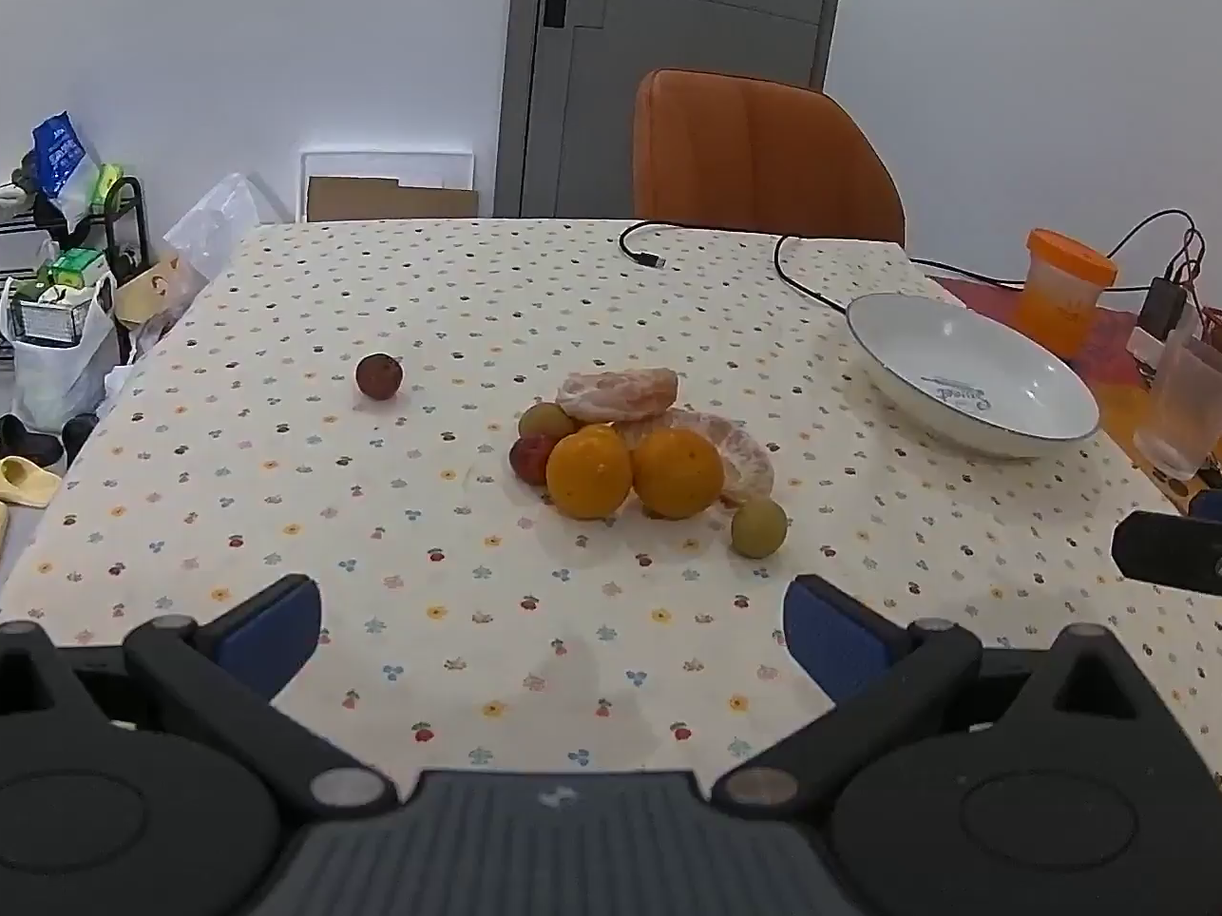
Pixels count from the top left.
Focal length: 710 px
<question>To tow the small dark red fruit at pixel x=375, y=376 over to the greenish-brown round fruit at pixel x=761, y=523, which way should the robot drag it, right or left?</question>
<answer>Right</answer>
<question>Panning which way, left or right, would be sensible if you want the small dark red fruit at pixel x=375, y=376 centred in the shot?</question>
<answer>Left</answer>
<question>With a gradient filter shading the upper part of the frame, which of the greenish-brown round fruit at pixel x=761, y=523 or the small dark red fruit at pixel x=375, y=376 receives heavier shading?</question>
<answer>The small dark red fruit</answer>
